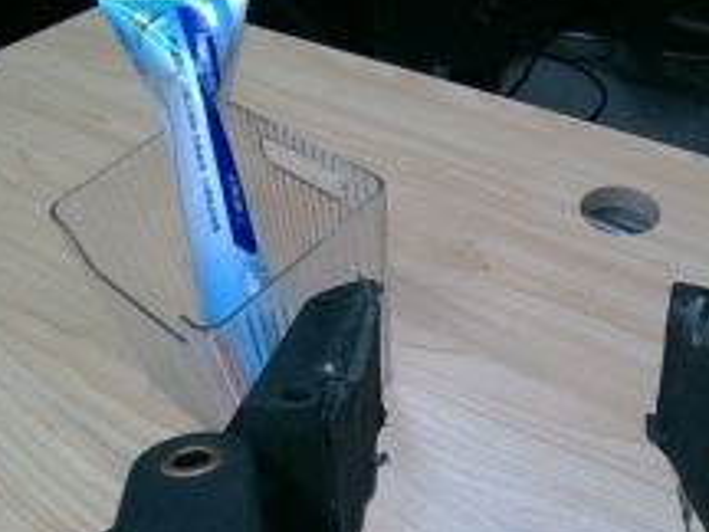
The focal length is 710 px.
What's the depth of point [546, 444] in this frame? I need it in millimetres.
about 312 mm

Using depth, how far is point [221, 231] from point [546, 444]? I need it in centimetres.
about 16.9 cm

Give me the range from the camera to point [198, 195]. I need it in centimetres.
about 29.7 cm

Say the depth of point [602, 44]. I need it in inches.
about 75.6 in

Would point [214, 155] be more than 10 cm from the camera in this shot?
yep

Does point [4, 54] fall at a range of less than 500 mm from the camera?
nope

